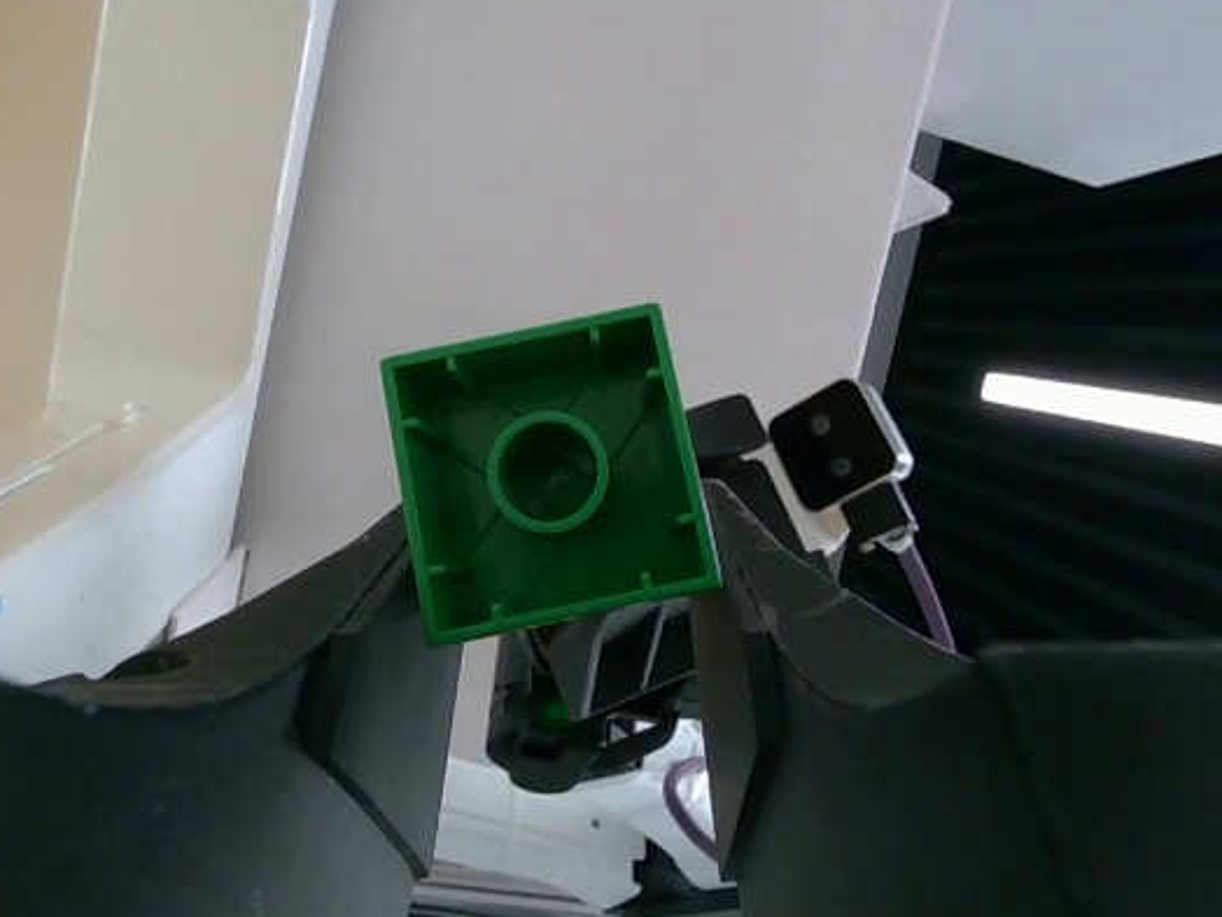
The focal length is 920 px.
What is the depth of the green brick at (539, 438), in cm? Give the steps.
True span ~ 3.4 cm
Edges: (517, 331), (576, 617)
Span in the image = sqrt((576 - 517)**2 + (617 - 331)**2) = 292 px
Depth = focal length * true span / span in the image = 920 * 3.4 / 292 = 10.7 cm
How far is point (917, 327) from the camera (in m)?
4.136
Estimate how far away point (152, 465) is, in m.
0.229
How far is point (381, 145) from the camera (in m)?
0.792
